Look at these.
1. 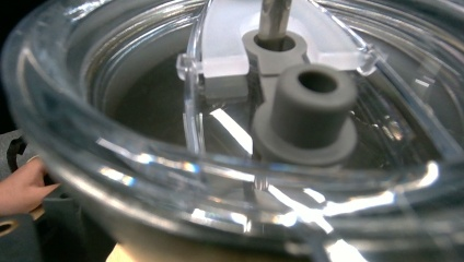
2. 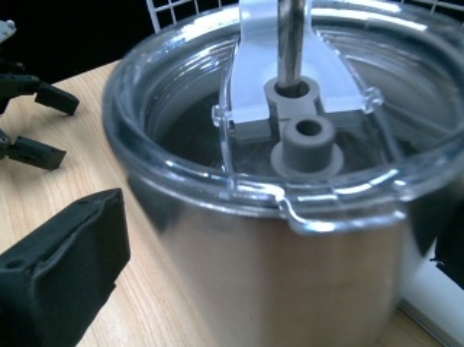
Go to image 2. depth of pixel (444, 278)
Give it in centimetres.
17.7cm.
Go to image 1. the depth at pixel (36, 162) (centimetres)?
36.3cm.
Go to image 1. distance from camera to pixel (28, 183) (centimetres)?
34.5cm.
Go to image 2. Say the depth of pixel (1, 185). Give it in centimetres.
30.3cm.
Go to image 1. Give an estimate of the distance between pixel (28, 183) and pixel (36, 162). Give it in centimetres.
3.5cm.
